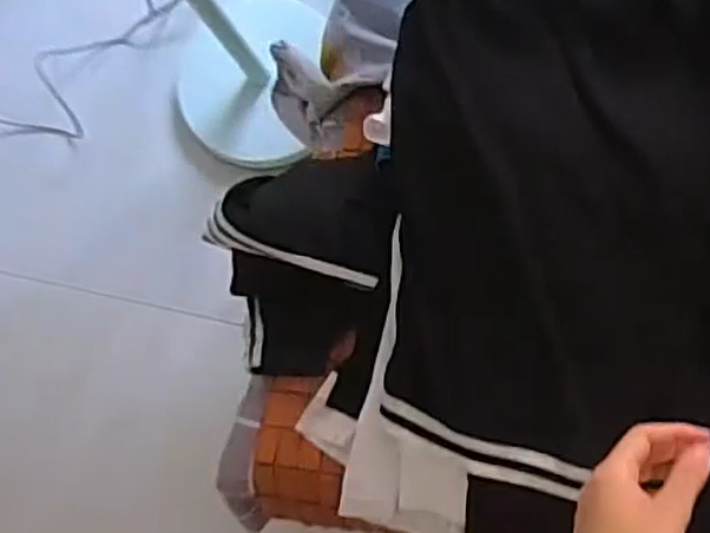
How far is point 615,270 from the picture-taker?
0.73 m

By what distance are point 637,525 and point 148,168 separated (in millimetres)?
1274

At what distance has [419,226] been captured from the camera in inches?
30.88

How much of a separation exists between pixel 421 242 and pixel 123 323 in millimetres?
823

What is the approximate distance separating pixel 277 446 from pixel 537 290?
0.33 m

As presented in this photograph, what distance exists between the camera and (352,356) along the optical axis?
83.9cm

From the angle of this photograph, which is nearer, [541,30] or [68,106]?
[541,30]

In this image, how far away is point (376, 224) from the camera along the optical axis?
2.671 feet

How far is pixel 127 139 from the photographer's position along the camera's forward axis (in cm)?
154.1

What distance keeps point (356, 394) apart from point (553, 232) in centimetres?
26.8

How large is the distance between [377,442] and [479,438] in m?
0.12

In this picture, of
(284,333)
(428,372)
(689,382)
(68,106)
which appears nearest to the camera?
(689,382)

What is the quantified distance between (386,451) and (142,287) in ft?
2.54

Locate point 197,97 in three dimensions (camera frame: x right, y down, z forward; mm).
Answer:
(-267, -293, 1538)

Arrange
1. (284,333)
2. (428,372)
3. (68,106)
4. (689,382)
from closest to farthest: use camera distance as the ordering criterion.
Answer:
(689,382), (428,372), (284,333), (68,106)

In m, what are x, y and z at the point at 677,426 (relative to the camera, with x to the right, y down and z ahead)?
(0.196, 0.096, 0.444)

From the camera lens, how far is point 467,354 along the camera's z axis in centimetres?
75.2

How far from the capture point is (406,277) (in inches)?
31.29

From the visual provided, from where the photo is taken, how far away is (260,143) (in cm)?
148.6

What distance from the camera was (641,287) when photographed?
2.364ft

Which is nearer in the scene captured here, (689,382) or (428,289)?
(689,382)

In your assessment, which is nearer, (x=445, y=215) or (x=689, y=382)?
(x=689, y=382)

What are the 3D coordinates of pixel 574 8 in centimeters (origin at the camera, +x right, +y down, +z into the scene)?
(21.7, -25.0, 77.7)
